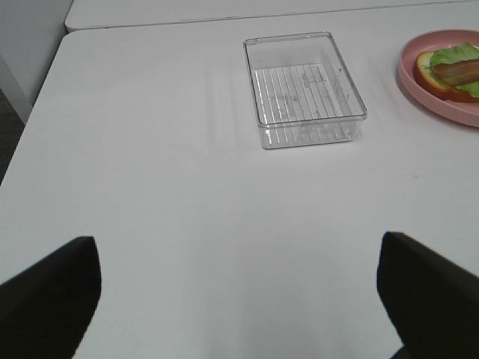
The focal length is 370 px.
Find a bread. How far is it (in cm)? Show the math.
Pixel: (424, 76)
Opposite edges: (416, 58), (458, 101)
Size in pixels = √((458 - 416)² + (101 - 58)²) = 60 px
True size ≈ 9.1 cm
Depth = focal length · true size / size in pixels = 370 · 9.1 / 60 = 56.1 cm
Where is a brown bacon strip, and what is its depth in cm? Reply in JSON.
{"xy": [461, 72], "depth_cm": 50.5}
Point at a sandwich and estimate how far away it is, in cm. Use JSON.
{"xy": [446, 72], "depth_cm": 51.2}
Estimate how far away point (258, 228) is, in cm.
40.5
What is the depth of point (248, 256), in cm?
38.4
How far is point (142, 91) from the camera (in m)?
0.564
